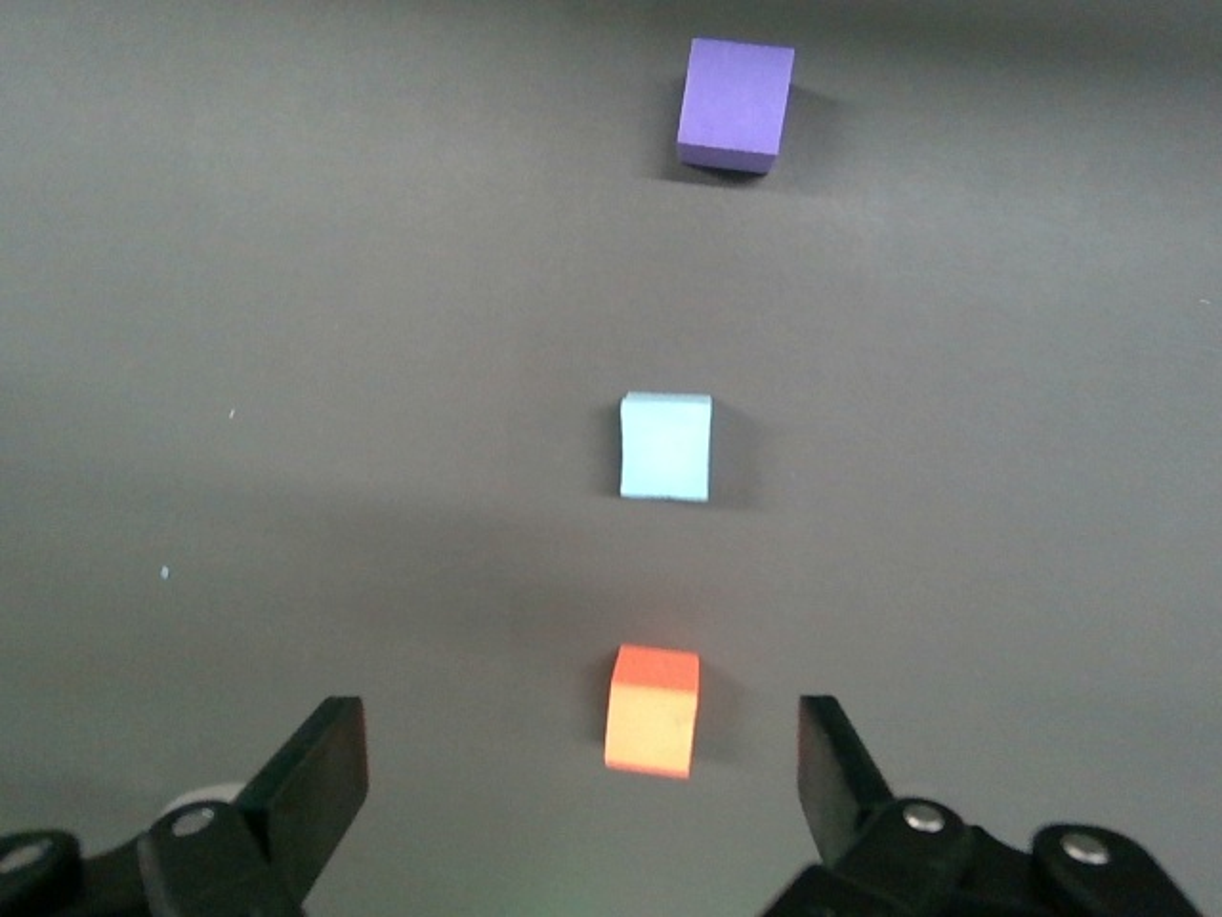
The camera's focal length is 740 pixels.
Now find how far the purple block seen at 736,94 is from the orange block seen at 655,682. I need it in inches.
=> 15.7
Which is closest to the camera between the purple block seen at 736,94 and the orange block seen at 655,682?
=> purple block
Could you tell me whether the light blue block seen at 663,428 would fit into a gap 1.3in wide?
=> No
